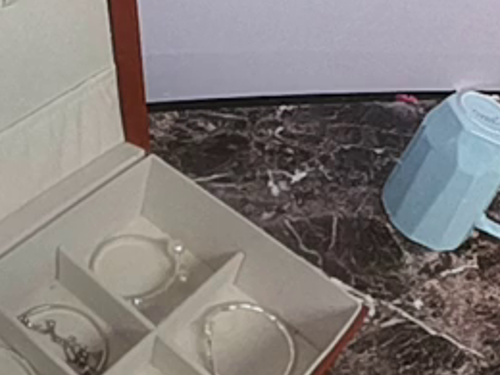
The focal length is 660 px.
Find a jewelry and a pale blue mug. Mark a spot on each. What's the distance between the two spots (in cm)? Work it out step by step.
Jewelry: at (229, 306), depth ≈ 41.8 cm
Pale blue mug: at (460, 156), depth ≈ 43.6 cm
Offset in the image plane ≈ 19.7 cm
Depth offset = 43.6 - 41.8 = 1.8 cm
Straight-line distance = sqrt(offset in the image plane^2 + depth offset^2) = sqrt(19.7^2 + 1.8^2) = 19.8 cm
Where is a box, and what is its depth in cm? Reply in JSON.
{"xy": [85, 343], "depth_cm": 39.2}
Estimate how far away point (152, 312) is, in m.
0.413
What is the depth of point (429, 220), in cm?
47.9
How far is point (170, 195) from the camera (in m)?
0.427
